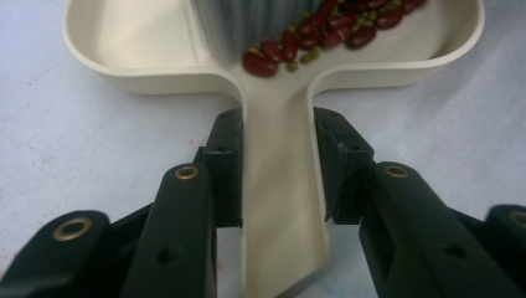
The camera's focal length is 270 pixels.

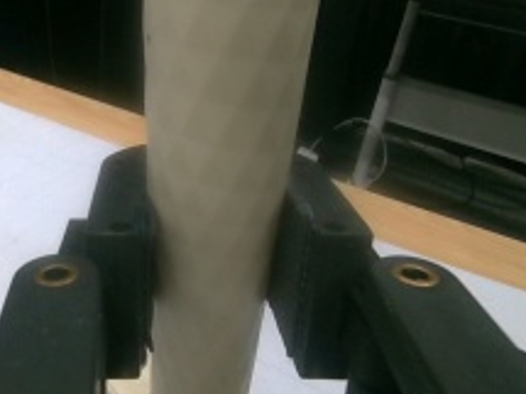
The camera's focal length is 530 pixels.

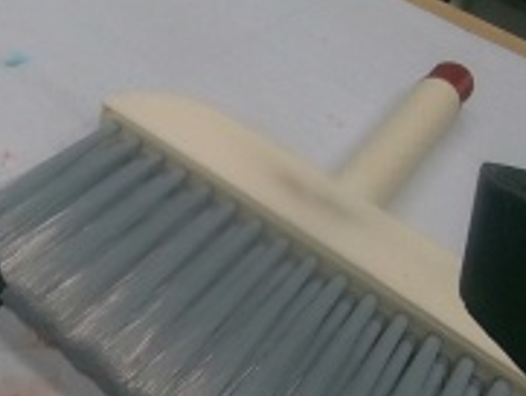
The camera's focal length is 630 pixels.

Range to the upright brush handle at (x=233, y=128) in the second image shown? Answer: Roughly 0.073 m.
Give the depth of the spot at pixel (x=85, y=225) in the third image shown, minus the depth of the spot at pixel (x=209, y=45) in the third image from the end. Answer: 0.049 m.
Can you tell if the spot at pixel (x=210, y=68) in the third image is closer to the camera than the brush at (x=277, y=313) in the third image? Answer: No.
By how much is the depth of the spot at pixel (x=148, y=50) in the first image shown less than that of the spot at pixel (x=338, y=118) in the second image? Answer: 1.684 m.
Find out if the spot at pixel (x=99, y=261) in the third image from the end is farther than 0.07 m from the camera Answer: No.
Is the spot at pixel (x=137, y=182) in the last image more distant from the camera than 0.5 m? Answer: No.
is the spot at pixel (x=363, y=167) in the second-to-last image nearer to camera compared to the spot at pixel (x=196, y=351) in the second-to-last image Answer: No.
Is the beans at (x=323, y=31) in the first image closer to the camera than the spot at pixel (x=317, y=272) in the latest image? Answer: Yes.
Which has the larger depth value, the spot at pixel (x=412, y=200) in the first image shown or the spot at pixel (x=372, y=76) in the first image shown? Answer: The spot at pixel (x=372, y=76) in the first image shown.
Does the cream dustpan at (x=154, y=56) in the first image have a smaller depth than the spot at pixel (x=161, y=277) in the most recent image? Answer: Yes.
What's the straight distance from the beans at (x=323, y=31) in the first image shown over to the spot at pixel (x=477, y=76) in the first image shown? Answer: Roughly 0.074 m.
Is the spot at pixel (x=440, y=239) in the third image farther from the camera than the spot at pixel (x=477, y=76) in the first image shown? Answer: Yes.
